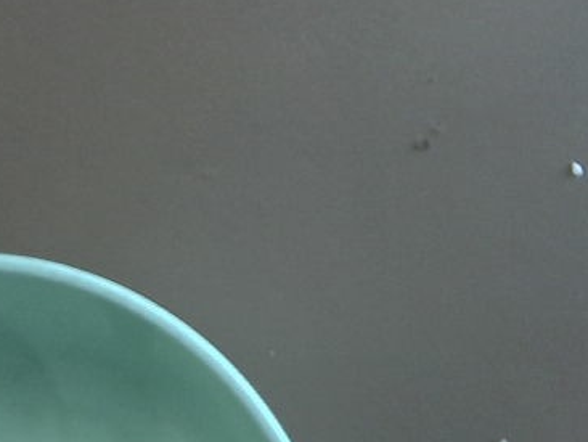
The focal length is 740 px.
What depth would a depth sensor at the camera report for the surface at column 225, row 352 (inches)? 7.5 inches.
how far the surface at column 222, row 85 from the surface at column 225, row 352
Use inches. It comes to 2.7 inches.
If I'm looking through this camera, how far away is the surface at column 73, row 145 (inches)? About 7.5 inches from the camera.
